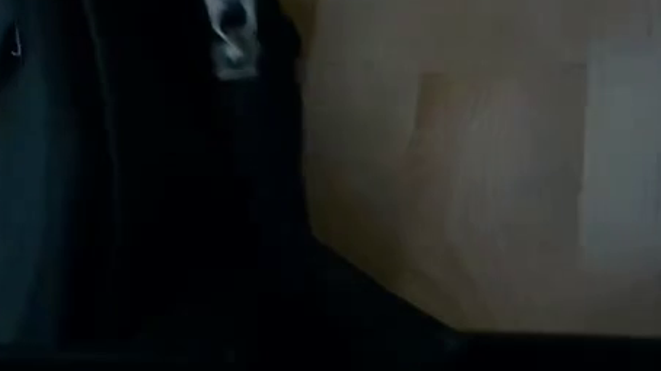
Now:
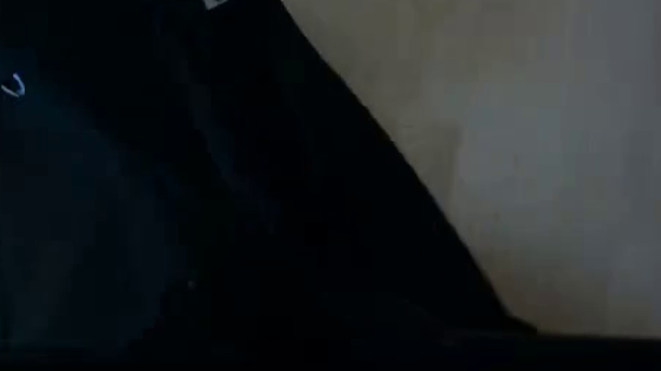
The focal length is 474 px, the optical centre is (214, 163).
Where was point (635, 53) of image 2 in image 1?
out of view
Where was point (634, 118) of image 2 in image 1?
out of view
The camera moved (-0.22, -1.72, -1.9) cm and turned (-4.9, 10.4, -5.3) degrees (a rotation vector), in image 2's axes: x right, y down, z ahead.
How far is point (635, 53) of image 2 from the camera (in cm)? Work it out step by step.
Match in image 1: out of view, so can't triangulate
Depth by eye: about 13.5 cm
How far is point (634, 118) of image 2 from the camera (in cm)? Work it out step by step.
Match in image 1: out of view, so can't triangulate
Depth by eye: about 13.2 cm
